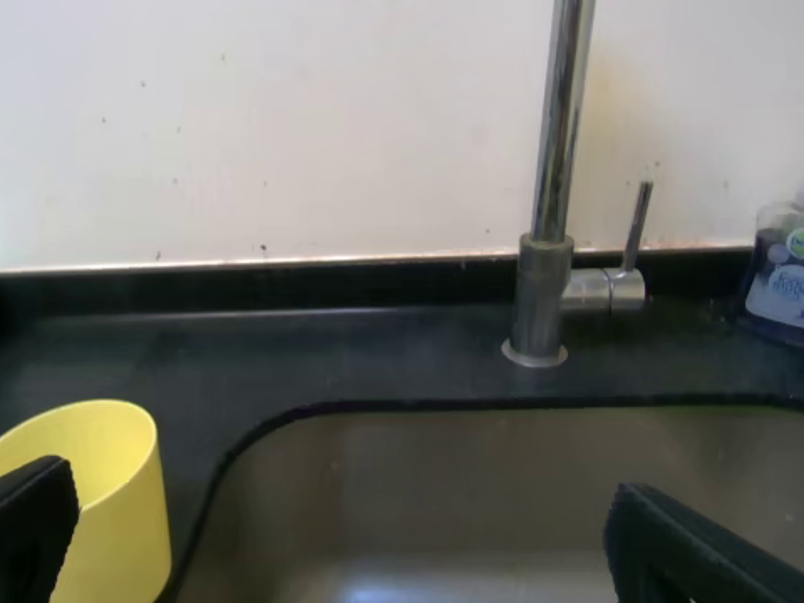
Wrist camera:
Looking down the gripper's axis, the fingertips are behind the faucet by 27.5 centimetres.
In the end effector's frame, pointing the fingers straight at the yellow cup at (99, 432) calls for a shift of 12.0 centimetres left and 10.3 centimetres down.
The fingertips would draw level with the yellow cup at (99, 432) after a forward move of 13.3 centimetres.
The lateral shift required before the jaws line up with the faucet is 14.5 centimetres right.
